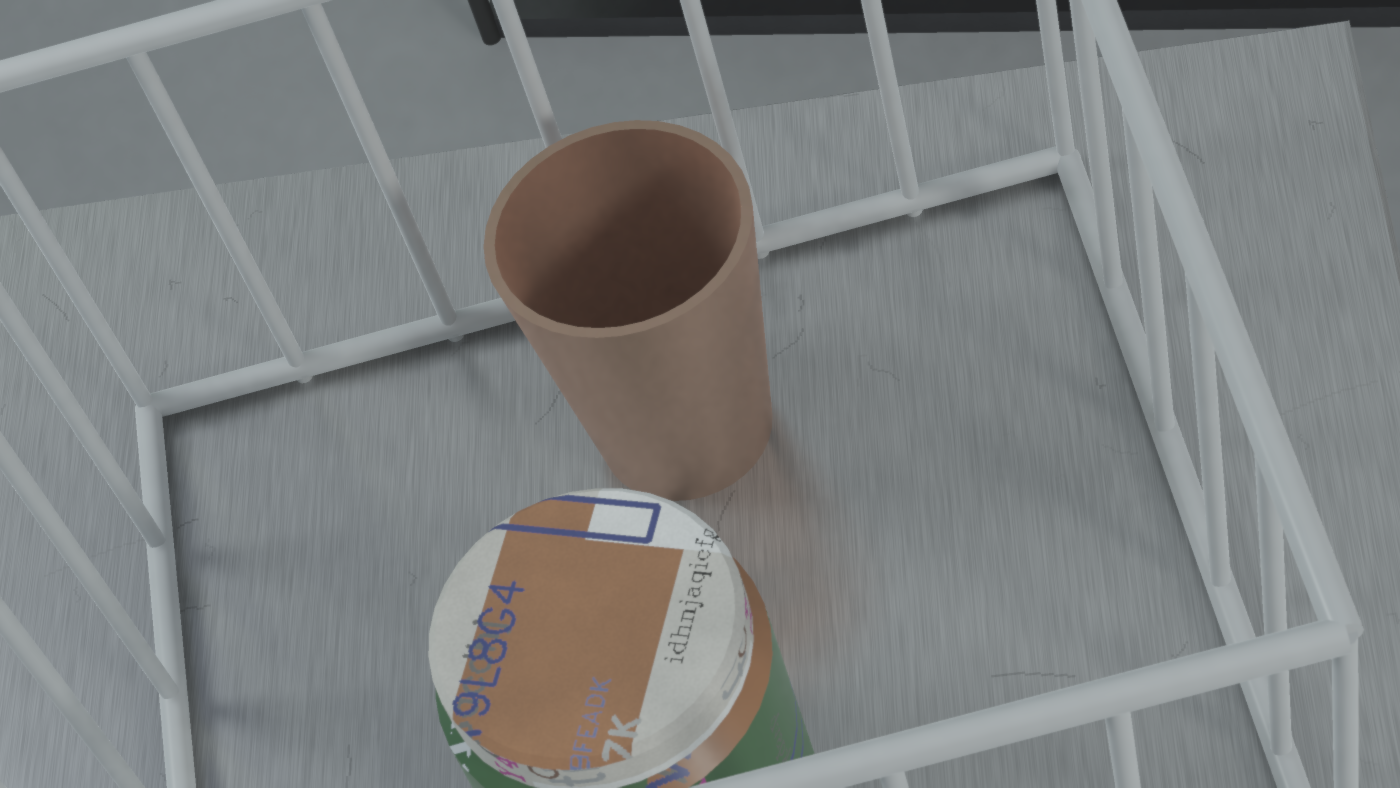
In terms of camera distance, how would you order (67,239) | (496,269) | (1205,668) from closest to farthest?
(1205,668) → (496,269) → (67,239)

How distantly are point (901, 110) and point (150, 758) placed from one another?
27.7 centimetres

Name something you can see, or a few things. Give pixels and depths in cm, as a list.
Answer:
- jar [608,652]: 64.7 cm

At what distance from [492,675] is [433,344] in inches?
8.27

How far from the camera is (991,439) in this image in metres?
0.784

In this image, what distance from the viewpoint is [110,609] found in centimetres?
73.7

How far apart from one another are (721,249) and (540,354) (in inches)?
2.48

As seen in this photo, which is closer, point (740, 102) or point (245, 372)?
point (245, 372)

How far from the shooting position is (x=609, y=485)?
0.799 metres

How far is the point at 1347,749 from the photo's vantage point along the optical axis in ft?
1.950

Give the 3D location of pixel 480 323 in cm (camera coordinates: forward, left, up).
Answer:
(83.4, 6.5, 2.1)

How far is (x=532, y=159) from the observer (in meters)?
0.750

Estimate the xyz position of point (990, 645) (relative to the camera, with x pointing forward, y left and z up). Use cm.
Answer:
(74.7, -7.7, -6.7)

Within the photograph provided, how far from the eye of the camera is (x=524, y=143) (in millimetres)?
880

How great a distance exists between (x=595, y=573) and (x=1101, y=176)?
19.1 centimetres

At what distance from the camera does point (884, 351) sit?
808mm

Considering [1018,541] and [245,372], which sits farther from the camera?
[245,372]

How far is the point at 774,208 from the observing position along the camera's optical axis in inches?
33.31
